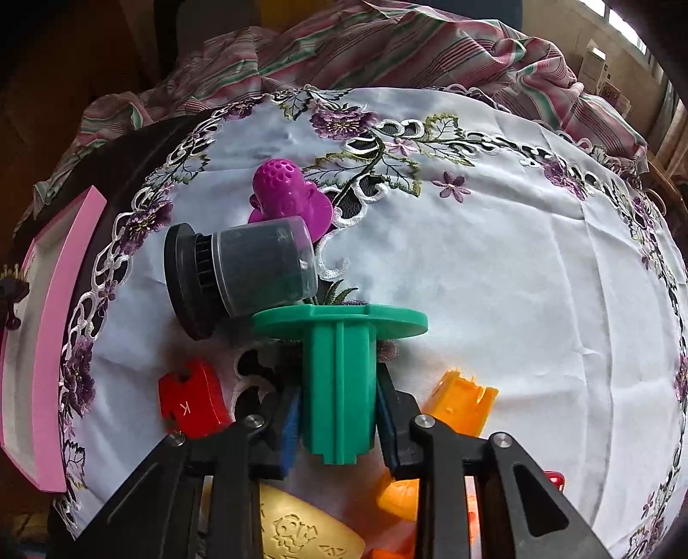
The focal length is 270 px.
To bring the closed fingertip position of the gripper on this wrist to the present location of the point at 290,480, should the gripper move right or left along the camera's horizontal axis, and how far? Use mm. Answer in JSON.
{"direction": "left", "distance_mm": 24}

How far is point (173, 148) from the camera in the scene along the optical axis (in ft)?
0.74

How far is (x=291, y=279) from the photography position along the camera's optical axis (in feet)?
0.38

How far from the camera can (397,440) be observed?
0.233 feet

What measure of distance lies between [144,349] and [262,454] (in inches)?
4.74

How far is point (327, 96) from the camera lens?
0.770ft

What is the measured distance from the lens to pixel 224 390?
12.3 centimetres

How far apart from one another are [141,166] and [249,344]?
29.4 cm

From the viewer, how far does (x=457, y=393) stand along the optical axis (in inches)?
3.95

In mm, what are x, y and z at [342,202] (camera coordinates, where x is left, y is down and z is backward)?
(-3, -66, -170)

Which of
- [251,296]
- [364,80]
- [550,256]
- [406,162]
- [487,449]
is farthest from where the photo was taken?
[364,80]

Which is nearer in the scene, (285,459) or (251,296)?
(285,459)

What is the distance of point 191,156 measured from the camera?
0.692 feet

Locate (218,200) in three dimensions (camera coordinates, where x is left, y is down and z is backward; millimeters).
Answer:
(92, -77, -178)

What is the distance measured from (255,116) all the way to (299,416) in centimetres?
29.3

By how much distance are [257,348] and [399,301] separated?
3.12 inches

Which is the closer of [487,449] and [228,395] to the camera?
[487,449]

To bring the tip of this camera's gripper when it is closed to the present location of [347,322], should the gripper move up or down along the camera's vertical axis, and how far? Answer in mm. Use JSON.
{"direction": "up", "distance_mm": 28}

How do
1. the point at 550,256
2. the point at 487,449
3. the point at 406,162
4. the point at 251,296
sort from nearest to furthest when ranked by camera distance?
the point at 487,449 → the point at 251,296 → the point at 550,256 → the point at 406,162

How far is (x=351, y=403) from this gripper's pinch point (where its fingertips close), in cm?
4.0

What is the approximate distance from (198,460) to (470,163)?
0.26m

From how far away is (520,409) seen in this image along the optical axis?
108 mm

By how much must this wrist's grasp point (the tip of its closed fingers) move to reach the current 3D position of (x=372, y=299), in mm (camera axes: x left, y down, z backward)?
(-17, -37, -11)

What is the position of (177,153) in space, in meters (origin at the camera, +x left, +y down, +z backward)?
(0.176, -0.162, -0.217)

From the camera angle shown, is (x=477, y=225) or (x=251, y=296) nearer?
(x=251, y=296)

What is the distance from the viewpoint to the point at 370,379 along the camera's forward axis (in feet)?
0.31

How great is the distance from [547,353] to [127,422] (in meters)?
0.26
